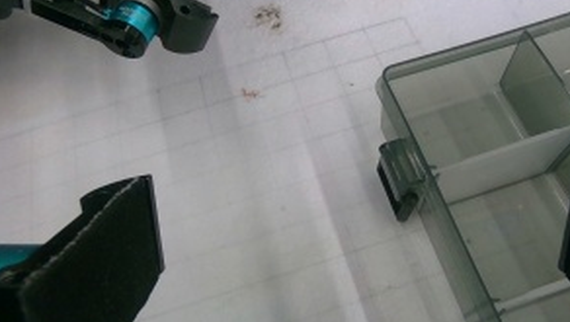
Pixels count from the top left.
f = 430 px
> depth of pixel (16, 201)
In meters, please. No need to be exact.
0.22
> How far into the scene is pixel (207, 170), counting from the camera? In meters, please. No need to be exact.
0.21
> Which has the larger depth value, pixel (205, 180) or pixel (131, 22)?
pixel (205, 180)
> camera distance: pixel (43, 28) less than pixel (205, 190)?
no
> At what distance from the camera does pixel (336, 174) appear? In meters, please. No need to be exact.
0.20
